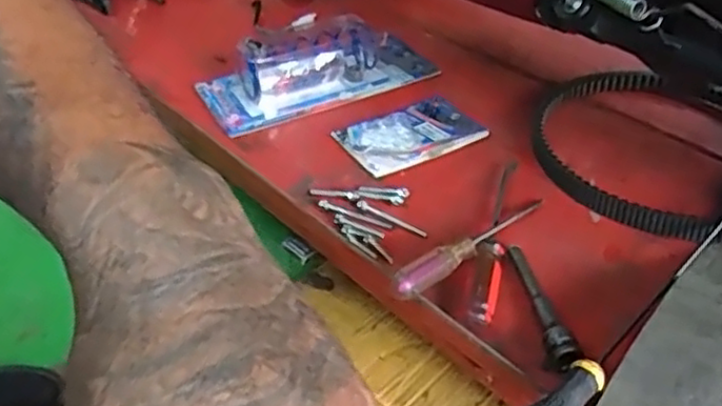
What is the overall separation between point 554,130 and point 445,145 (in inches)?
4.66

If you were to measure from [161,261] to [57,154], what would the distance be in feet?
0.20

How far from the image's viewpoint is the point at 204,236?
0.23m

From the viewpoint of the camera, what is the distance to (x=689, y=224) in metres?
0.58

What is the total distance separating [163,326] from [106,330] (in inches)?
0.68

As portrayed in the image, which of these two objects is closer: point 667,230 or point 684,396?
point 684,396

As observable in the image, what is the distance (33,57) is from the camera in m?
0.27

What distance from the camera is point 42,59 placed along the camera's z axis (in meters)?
0.27

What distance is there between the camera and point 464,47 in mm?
909

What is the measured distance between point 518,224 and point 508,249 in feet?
0.14

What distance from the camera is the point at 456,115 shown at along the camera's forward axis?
755mm

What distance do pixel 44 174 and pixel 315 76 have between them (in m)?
0.58

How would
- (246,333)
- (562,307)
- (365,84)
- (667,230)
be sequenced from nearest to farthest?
(246,333), (562,307), (667,230), (365,84)

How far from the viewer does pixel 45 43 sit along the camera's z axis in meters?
0.28

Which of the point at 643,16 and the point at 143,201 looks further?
the point at 643,16

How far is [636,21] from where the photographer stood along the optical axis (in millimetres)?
473

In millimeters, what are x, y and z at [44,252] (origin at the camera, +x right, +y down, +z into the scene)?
(-376, 57, 873)

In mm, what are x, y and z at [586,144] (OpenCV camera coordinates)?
(233, -60, 703)

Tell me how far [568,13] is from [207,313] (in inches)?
16.85

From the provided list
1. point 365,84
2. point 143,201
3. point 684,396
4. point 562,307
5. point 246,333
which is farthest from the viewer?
point 365,84

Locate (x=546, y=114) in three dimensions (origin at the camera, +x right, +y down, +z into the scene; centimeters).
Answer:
(19.7, -9.4, 72.3)

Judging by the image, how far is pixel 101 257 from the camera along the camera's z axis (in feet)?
0.71

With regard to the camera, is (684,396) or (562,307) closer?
(684,396)
